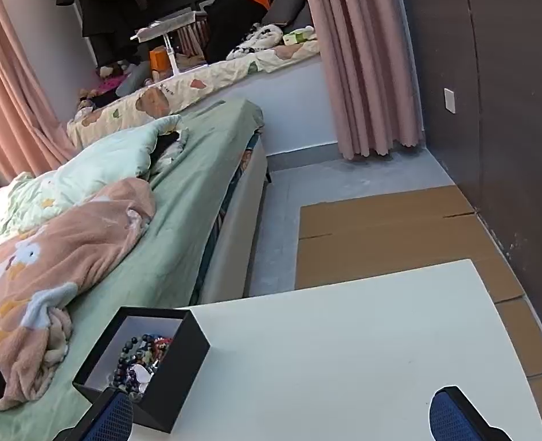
Q: what depth is pixel (78, 256) at
Answer in m. Answer in a sentence.
A: The depth is 0.6 metres.
Q: what depth is pixel (71, 314) at
Answer in m. Answer in a sentence.
A: The depth is 0.5 metres.
Q: what depth is pixel (443, 358) at
Answer in m. Answer in a sentence.
A: The depth is 0.3 metres.
Q: what depth is pixel (121, 65) at
Answer in m. Answer in a sentence.
A: The depth is 2.4 metres.
Q: what depth is pixel (373, 223) at
Answer in m. Answer in a sentence.
A: The depth is 1.3 metres.
